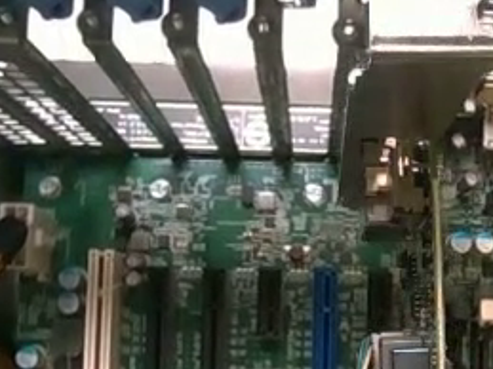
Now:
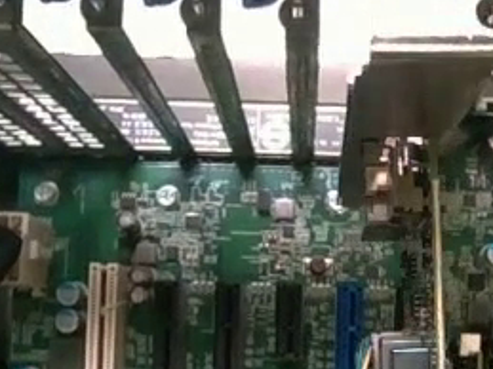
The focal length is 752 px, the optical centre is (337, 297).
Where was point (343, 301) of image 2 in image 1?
[319, 285]
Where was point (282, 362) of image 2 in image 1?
[263, 340]
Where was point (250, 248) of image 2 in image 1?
[234, 236]
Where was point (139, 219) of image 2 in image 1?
[134, 210]
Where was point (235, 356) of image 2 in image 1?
[220, 335]
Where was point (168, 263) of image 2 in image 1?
[160, 250]
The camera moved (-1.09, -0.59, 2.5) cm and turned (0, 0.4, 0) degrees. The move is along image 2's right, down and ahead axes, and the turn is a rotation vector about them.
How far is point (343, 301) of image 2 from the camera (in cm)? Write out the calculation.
In image 1: (319, 285)
Lens distortion: small
Without the rotation = (319, 285) rotated by (0, -0.4, 0) degrees = (314, 285)
Parallax in x = 314 - 343 = -29 px
Pixels from centre = 314 - 337 = -23 px
Depth = (focal length * move right - pixels from centre * move ahead) / parallax = (752 * (-1.09) - (-23) * 2.5) / (-29) = (-819.68 - (-57.5)) / (-29) = -762.18 / (-29) = 26.3 cm
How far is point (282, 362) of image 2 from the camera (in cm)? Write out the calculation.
In image 1: (263, 340)
Lens distortion: small
Without the rotation = (263, 340) rotated by (0, -0.4, 0) degrees = (258, 340)
Parallax in x = 258 - 282 = -24 px
Pixels from centre = 258 - 337 = -79 px
Depth = (focal length * move right - pixels from centre * move ahead) / parallax = (752 * (-1.09) - (-79) * 2.5) / (-24) = (-819.68 - (-197.5)) / (-24) = -622.18 / (-24) = 25.9 cm
